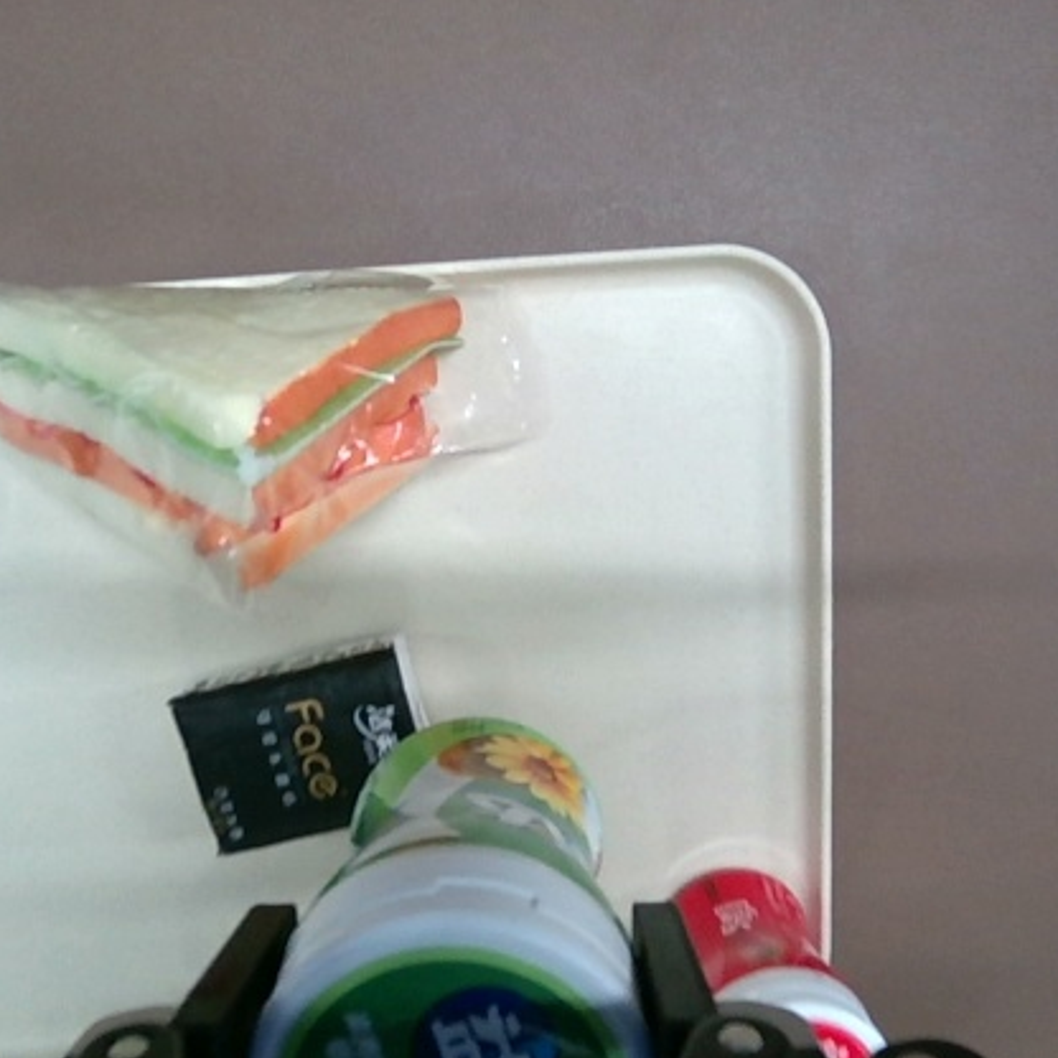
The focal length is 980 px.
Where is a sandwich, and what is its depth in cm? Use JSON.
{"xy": [253, 418], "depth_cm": 20.9}
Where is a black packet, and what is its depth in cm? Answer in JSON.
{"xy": [286, 741], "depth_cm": 30.0}
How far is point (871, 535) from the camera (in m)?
0.321
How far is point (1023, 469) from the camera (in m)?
0.317
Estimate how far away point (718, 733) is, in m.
0.332
